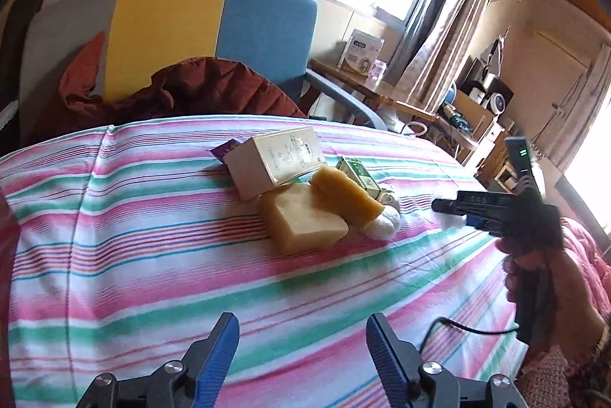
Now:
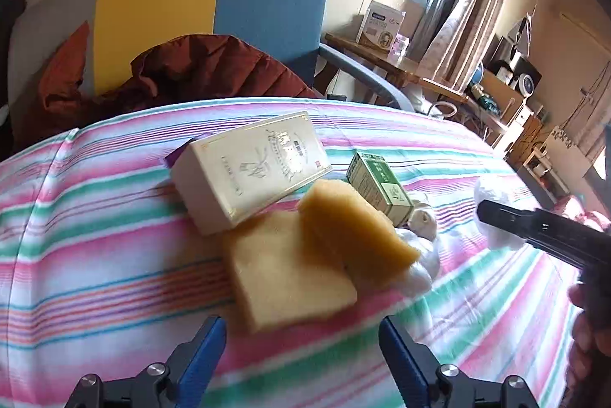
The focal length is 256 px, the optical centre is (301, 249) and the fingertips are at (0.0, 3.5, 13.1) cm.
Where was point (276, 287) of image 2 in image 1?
[303, 217]
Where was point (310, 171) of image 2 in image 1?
[315, 163]
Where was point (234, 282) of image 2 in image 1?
[273, 220]
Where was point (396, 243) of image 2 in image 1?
[371, 201]
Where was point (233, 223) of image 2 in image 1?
[274, 185]
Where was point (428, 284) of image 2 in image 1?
[393, 231]
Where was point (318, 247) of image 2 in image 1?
[324, 201]
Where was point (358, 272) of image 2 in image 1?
[348, 217]
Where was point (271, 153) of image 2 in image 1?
[293, 149]
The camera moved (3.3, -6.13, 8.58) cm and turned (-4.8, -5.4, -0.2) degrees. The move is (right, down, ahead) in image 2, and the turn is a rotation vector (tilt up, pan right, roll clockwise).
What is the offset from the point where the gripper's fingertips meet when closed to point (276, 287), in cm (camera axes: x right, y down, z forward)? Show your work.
In image 1: (303, 217)
Lens distortion: small
Without the rotation = (303, 217) rotated by (4.8, 5.4, 0.2) degrees = (328, 195)
Parallax in y = 195 − 287 = -92 px
Pixels from centre = 195 − 249 = -54 px
Depth = (focal length × move down − pixels from centre × move ahead) ÷ parallax = (256 × (-6.13) − (-54) × 8.58) ÷ (-92) = (-1569.28 − (-463.32)) ÷ (-92) = -1105.96 ÷ (-92) = 12.0 cm
Right of the camera = (x − centre x) × depth ÷ focal length = (276 − 301) × 12.0 ÷ 256 = -1.2 cm
Down from the camera = (y − centre y) × depth ÷ focal length = (287 − 249) × 12.0 ÷ 256 = 1.8 cm
Offset = (right, down, depth) − fingertips = (-1.2, 1.8, 12.0) − (0.0, 3.5, 13.1) = (-1.2, -1.7, -1.1) cm
Would the fingertips close on that exact spot? no
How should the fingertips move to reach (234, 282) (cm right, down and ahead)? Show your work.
In image 1: (273, 220)
Lens distortion: small
Without the rotation = (273, 220) rotated by (4.8, 5.4, 0.2) degrees = (297, 198)
Parallax in y = 198 − 282 = -84 px
Pixels from centre = 198 − 249 = -51 px
Depth = (focal length × move down − pixels from centre × move ahead) ÷ parallax = (256 × (-6.13) − (-51) × 8.58) ÷ (-84) = (-1569.28 − (-437.58)) ÷ (-84) = -1131.7 ÷ (-84) = 13.5 cm
Right of the camera ≈ -3.7 cm
Down from the camera ≈ 1.8 cm
Offset = (right, down, depth) − fingertips = (-3.7, 1.8, 13.5) − (0.0, 3.5, 13.1) = (-3.7, -1.7, 0.4) cm
Would the fingertips close on that exact spot? maybe
